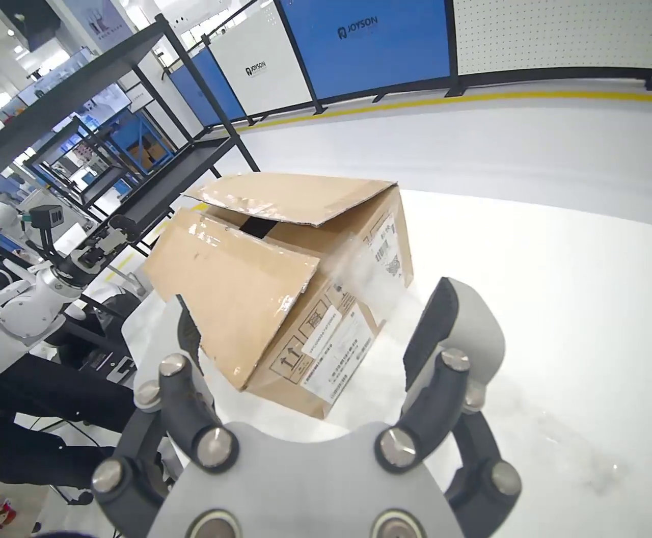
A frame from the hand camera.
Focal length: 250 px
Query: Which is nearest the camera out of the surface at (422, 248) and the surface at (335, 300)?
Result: That's the surface at (335, 300).
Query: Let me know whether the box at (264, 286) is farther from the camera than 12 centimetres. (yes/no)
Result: yes
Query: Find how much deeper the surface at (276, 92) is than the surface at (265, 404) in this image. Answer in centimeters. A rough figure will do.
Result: 250 centimetres farther.
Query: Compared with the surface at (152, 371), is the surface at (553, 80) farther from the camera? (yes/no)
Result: yes
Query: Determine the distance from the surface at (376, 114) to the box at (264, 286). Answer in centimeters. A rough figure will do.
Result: I get 256 centimetres.
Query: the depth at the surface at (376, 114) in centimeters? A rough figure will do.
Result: The depth is 222 centimetres.
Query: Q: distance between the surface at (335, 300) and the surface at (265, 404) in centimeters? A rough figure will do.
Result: I get 21 centimetres.
